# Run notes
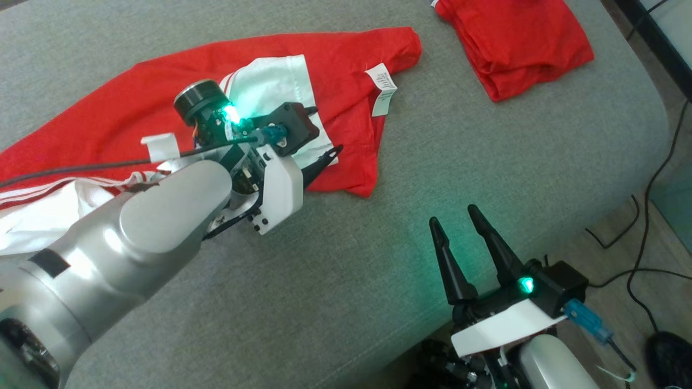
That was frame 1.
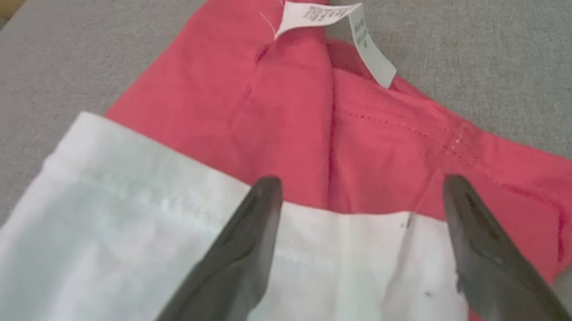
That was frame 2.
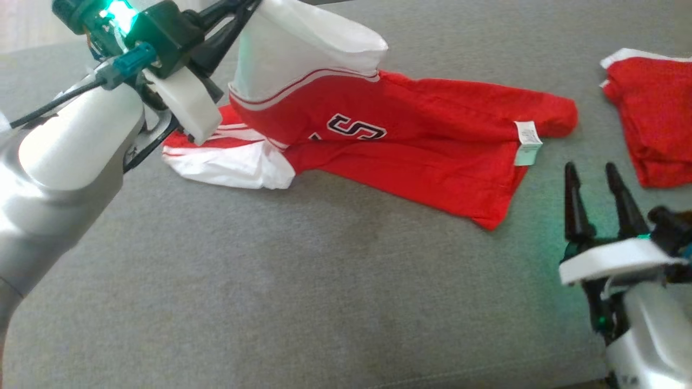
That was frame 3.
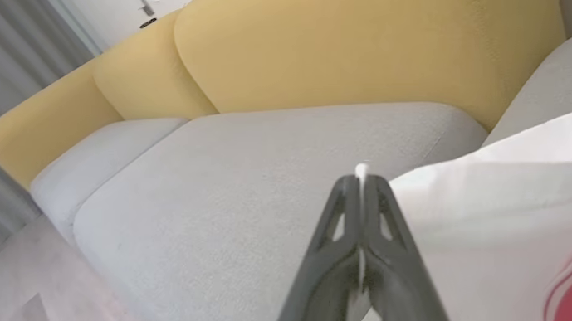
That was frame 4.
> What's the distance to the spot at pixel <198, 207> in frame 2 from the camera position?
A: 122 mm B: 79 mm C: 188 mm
A
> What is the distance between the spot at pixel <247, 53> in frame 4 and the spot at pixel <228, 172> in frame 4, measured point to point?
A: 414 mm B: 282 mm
A
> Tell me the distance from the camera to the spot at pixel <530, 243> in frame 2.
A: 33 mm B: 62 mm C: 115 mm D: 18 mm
C
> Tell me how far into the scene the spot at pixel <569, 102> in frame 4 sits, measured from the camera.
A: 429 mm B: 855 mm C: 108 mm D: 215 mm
A
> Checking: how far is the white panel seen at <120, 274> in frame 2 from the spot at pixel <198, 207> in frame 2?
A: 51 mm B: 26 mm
B
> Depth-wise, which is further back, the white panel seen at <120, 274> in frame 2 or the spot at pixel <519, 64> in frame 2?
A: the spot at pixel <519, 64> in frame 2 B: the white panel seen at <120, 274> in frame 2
A
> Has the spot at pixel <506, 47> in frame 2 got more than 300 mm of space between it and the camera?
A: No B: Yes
A
